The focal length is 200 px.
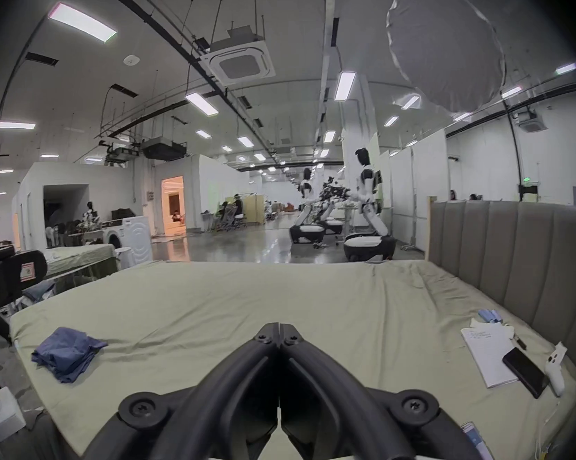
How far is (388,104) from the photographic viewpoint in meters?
6.401

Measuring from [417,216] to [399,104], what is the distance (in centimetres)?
646.8

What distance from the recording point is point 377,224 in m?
2.565

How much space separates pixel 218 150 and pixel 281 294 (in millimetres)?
9482

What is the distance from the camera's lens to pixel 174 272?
1.007 m

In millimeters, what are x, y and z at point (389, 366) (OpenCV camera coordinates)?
(217, 279, 311)

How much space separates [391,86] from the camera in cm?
543.1

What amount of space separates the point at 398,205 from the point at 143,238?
15.441 ft

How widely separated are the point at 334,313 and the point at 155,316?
588mm

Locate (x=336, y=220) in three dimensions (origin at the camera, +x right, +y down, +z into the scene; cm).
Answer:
(136.4, -28.6, 546.7)

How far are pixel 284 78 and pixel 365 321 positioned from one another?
7.496 meters

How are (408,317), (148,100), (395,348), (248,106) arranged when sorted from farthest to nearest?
(248,106)
(148,100)
(408,317)
(395,348)

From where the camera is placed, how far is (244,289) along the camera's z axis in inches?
30.69

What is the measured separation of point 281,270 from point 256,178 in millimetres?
8083

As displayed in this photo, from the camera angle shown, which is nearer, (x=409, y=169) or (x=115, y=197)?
(x=409, y=169)

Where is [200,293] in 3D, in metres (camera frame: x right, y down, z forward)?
(-0.356, 0.256, 0.726)

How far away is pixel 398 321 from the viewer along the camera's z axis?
1.545 feet

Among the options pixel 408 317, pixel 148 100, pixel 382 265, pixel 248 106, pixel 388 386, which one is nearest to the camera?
pixel 388 386

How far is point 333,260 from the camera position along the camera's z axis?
9.533 ft

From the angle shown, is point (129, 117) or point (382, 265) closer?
point (382, 265)

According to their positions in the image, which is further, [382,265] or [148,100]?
[148,100]

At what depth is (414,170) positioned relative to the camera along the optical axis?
289.1 cm

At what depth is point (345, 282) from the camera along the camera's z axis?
813 millimetres
